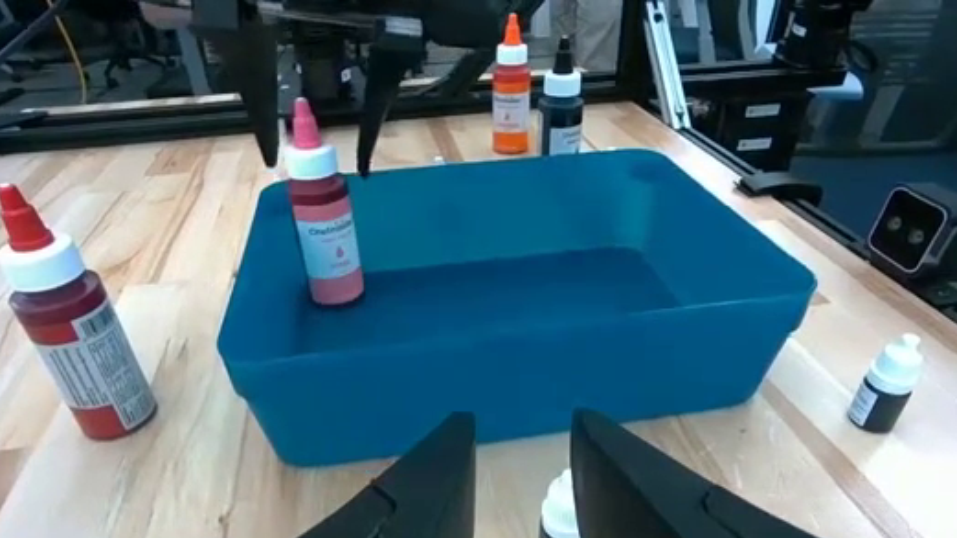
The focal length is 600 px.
To guide a person at the camera from the pink bottle at (318, 195) to the red bottle at (61, 305), do I say go right or left?
A. right
B. left
-> B
Suppose the frame gets spun around a half turn. Would the red bottle at (61, 305) then be to the right or left of the dark bottle at (561, 103)?
A. right
B. left
-> A
Choose true or false: the pink bottle at (318, 195) is to the right of the cap at (41, 263).
A. true
B. false
-> A
Which direction, right or left as seen in the image, should the dark bottle at (561, 103) be nudged to get it farther from the cap at (41, 263)?
A. right
B. left
-> A
